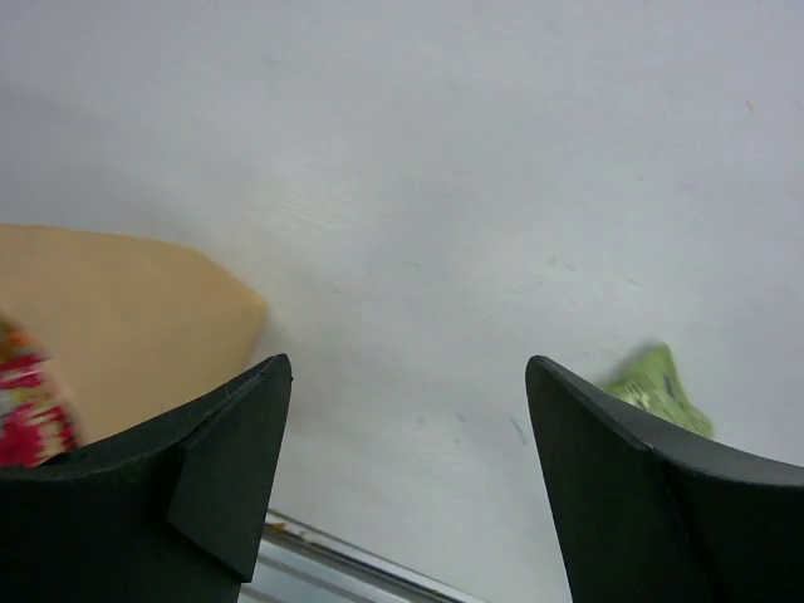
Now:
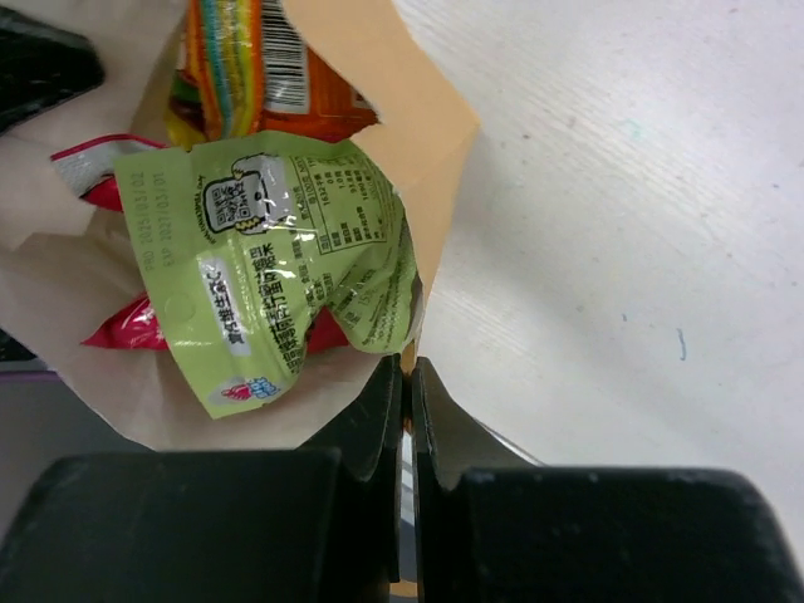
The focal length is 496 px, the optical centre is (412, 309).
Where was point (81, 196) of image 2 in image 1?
out of view
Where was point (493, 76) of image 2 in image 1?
[325, 258]
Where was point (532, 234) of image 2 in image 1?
[382, 370]
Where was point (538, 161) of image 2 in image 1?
[373, 312]
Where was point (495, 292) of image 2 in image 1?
[364, 425]
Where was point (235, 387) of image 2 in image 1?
hidden
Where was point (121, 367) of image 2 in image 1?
out of view
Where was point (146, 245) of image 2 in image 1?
out of view
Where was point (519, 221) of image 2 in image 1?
[370, 362]
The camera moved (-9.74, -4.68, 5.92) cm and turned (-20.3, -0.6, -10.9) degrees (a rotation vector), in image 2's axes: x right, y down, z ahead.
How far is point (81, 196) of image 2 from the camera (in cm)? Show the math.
In image 1: out of view, so can't triangulate
Depth ≈ 16.1 cm
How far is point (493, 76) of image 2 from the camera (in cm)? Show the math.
In image 1: (325, 258)
Lens distortion: small
Without the rotation = (325, 258) rotated by (20.3, 0.6, 10.9) degrees = (351, 49)
Disparity in x = 351 - 493 = -142 px
Pixels from centre = 351 - 412 = -61 px
Depth = (focal length × move right - pixels from centre × move ahead) / disparity = (496 × (-9.74) - (-61) × 5.92) / (-142) = (-4831.04 - (-361.12)) / (-142) = -4469.92 / (-142) = 31.5 cm
